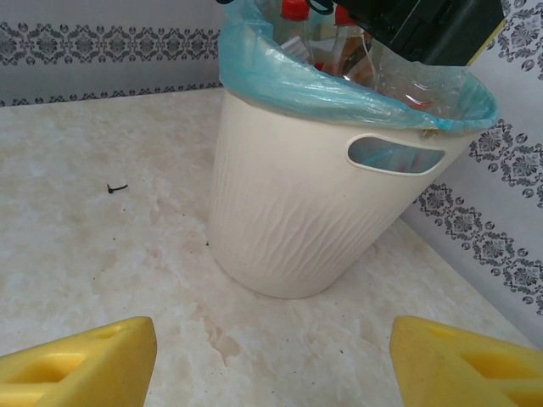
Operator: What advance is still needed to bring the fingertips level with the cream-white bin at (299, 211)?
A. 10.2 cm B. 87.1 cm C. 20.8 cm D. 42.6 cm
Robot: C. 20.8 cm
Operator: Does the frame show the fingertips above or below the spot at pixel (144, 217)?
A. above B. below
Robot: B. below
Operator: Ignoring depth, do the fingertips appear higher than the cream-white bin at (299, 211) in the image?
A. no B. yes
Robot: A. no
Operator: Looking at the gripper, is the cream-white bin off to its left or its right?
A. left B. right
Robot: B. right
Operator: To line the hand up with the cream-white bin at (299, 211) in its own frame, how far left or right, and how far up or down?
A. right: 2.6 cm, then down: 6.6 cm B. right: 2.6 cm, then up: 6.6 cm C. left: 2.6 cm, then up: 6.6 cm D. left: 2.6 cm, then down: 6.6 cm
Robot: A. right: 2.6 cm, then down: 6.6 cm
